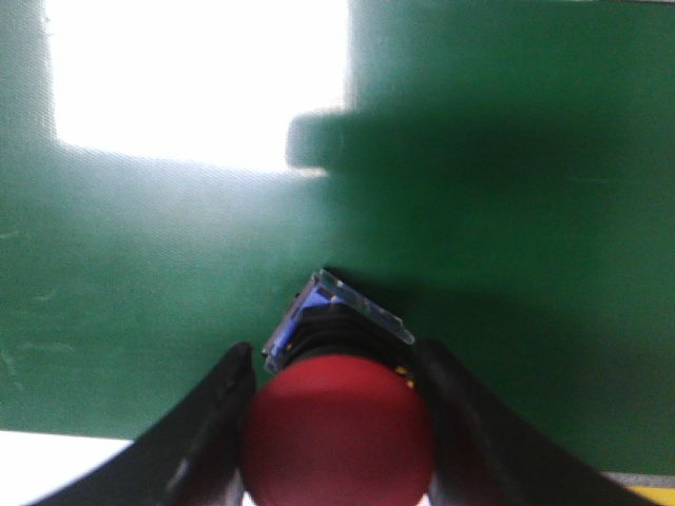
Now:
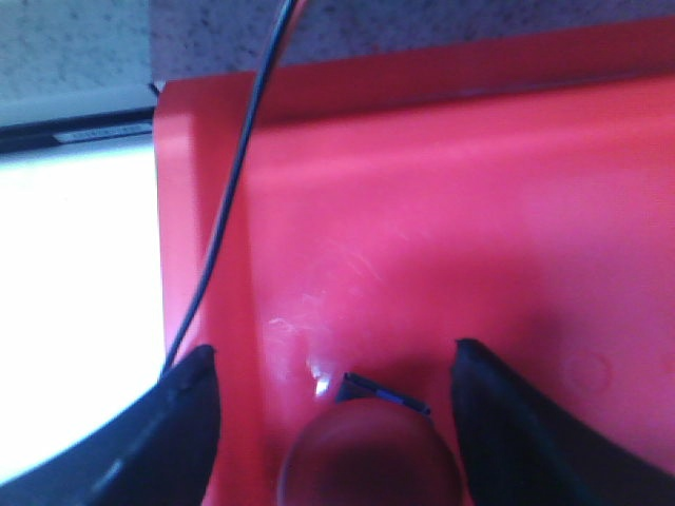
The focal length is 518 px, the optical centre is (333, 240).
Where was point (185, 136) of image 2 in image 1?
out of view
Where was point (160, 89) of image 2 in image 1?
out of view
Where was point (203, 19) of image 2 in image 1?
out of view
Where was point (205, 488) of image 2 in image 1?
on the gripper
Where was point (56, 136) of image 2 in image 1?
out of view
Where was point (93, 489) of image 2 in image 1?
on the gripper
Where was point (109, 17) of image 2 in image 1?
out of view
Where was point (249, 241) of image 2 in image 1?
out of view
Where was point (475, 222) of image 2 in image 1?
out of view
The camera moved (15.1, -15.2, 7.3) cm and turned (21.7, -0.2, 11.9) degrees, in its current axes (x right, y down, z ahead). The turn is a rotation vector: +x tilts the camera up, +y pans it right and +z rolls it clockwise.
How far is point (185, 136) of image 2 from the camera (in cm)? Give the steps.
Same point in image 1: out of view, so can't triangulate
Depth by eye: about 17.2 cm
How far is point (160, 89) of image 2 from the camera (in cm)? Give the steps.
Same point in image 1: out of view, so can't triangulate
Depth by eye: about 18.8 cm
